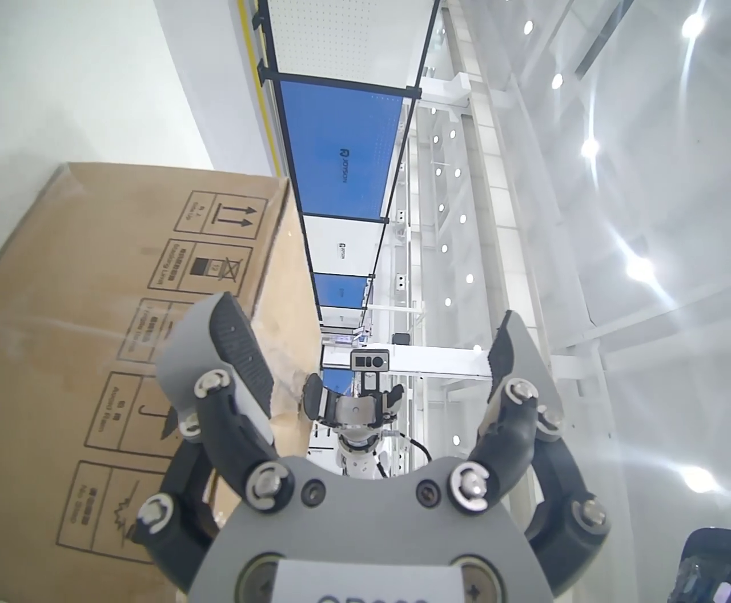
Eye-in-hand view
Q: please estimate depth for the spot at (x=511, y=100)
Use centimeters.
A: About 555.2 cm
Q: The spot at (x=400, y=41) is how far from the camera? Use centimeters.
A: About 165.3 cm
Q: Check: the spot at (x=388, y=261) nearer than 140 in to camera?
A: No
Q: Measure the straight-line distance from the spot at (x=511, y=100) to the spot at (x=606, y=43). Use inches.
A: About 88.7 in
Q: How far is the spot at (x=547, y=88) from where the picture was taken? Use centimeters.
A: About 462.2 cm
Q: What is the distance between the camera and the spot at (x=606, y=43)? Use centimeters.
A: About 340.9 cm
